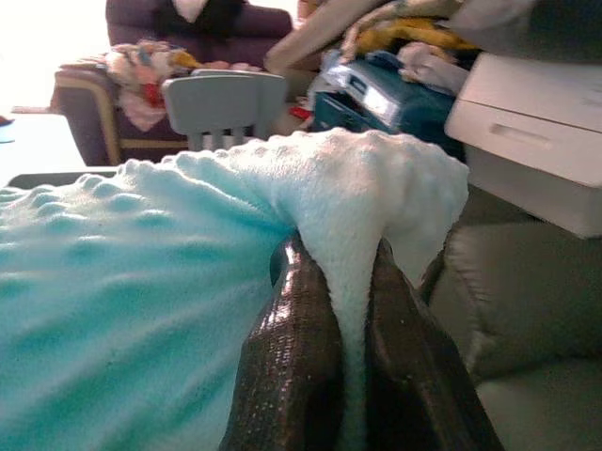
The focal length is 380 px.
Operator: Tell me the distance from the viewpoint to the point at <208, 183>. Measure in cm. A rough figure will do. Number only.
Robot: 14
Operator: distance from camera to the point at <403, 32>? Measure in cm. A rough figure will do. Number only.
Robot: 115
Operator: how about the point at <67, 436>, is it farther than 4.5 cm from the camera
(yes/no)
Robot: Yes.
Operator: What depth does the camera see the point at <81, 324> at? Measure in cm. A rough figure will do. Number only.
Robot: 9
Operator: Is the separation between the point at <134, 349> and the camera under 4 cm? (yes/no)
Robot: No.
